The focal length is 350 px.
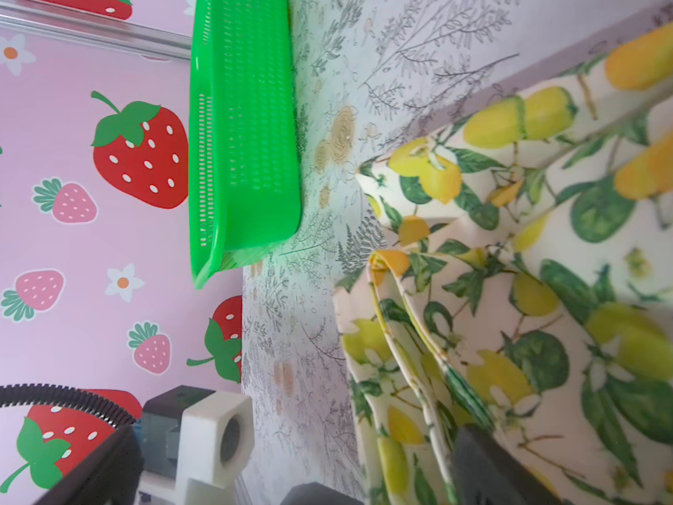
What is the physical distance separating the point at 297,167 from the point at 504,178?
26.3 centimetres

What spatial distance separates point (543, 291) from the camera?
0.134 meters

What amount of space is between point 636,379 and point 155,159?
696 millimetres

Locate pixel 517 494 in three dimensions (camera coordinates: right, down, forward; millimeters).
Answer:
(36, 45, 76)

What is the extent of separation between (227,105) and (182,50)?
419 mm

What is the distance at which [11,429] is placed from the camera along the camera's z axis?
0.522 meters

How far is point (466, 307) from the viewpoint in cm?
13.6

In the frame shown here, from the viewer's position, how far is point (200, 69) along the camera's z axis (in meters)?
0.557

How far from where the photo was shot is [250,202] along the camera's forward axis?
333mm

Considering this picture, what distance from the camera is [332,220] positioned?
320 mm

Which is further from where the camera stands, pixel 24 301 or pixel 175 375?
pixel 175 375

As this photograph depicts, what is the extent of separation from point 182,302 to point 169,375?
0.429ft

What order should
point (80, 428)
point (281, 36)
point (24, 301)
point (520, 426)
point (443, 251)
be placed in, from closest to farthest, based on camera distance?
point (520, 426) → point (443, 251) → point (281, 36) → point (24, 301) → point (80, 428)

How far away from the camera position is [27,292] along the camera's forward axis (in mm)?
530

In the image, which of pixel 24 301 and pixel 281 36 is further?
pixel 24 301

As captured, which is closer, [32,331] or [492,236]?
[492,236]

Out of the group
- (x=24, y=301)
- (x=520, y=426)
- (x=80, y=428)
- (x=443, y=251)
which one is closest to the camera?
(x=520, y=426)

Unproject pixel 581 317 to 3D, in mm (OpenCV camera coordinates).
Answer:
(79, 20, 126)

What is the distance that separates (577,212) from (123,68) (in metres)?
0.734

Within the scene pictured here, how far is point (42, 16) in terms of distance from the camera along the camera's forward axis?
0.519 m

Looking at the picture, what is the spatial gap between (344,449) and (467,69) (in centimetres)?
26.9

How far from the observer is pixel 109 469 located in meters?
0.077

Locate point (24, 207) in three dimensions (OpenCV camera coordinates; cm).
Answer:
(-52.0, -7.0, 52.6)
